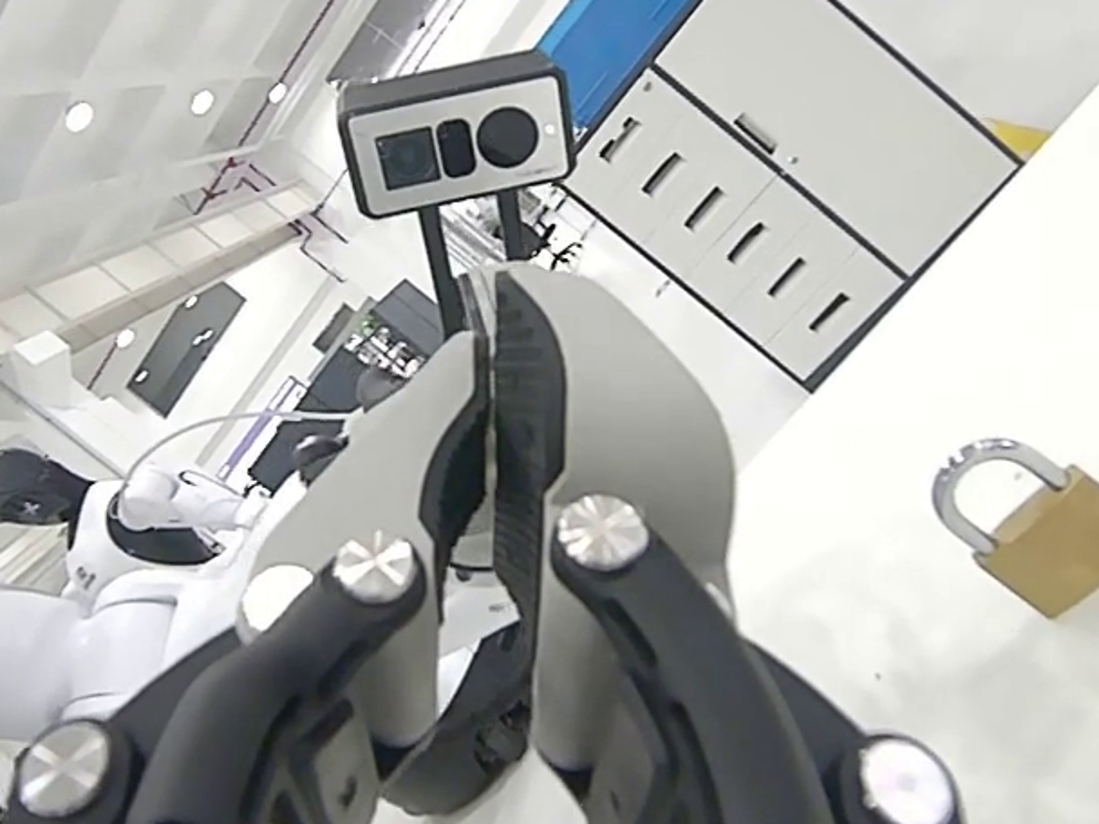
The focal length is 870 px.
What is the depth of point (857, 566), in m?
0.391
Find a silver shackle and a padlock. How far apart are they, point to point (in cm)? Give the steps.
Silver shackle: at (1034, 461), depth ≈ 26.3 cm
Padlock: at (1065, 533), depth ≈ 26.4 cm
Offset in the image plane ≈ 2.5 cm
Depth offset = 26.4 - 26.3 = 0.1 cm
Distance = √(offset in the image plane² + depth offset²) = √(2.5² + 0.1²) = 2.5 cm
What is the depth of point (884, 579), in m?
0.368
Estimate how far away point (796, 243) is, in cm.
195.7
